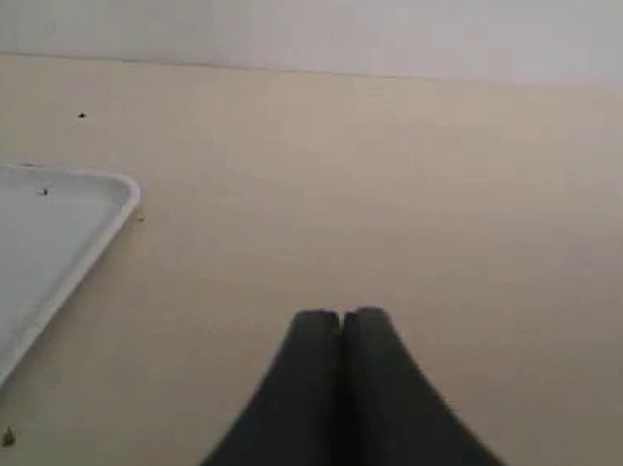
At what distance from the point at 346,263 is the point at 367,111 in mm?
195

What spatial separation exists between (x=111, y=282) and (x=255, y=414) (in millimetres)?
360

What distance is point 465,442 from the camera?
0.084m

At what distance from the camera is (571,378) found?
38.5cm

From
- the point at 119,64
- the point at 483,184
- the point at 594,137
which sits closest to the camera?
the point at 483,184

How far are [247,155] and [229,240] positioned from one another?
103 mm

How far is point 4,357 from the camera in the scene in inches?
15.24

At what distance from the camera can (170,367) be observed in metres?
0.389

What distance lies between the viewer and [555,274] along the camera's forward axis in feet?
1.474

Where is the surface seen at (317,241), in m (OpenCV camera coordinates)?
(0.003, 0.005, 0.473)

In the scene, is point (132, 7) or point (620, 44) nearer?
point (620, 44)

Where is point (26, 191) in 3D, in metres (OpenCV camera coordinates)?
(-0.179, -0.027, 0.513)

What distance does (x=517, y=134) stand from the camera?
58.5 cm

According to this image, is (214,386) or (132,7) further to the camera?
(132,7)

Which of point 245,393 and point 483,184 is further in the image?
point 483,184

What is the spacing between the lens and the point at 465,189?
0.521 m

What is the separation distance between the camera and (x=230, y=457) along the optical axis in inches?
3.24

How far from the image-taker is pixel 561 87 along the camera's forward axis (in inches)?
25.78

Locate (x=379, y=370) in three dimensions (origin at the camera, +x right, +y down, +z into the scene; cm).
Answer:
(0.8, 1.6, 9.8)

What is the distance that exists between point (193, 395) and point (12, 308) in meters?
0.111

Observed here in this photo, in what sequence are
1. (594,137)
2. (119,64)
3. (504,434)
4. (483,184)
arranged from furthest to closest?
1. (119,64)
2. (594,137)
3. (483,184)
4. (504,434)

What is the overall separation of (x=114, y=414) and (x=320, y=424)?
297 mm

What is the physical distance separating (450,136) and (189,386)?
0.968 feet
